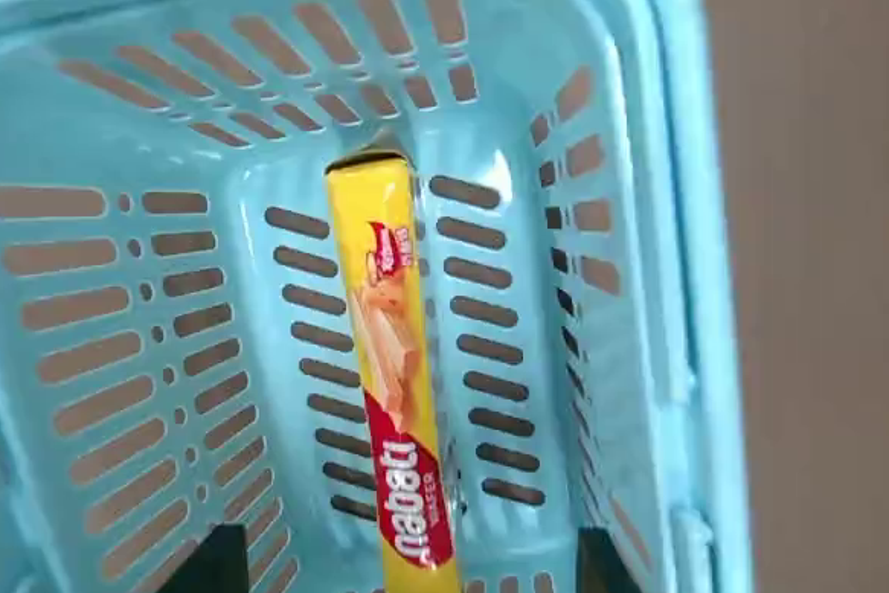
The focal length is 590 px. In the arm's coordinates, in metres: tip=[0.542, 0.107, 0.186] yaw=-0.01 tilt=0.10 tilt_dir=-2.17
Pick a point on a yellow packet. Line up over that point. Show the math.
Yellow packet: at (397, 445)
Where the gripper would land: (442, 421)
Offset right in the image ≈ -0.018 m
Offset up in the image ≈ -0.008 m
Image right, in the arm's axes = (cos(yaw), sin(yaw)) = (cos(-0.01), sin(-0.01)) = (1.000, -0.010)
Image up, in the arm's axes = (-sin(yaw), cos(yaw)) = (0.010, 1.000)
Move = offset right · image right + offset up · image up = -0.018 · (1.000, -0.010) + (-0.008) · (0.010, 1.000) = (-0.018, -0.008) m
New position = tip + move = (0.542, 0.107) + (-0.018, -0.008) = (0.524, 0.099) m
Distance to move = √((-0.018)² + (-0.008)²) = 0.01970 m
Lined up before moving (within 0.02 m)? 0.01970 < 0.02, so yes
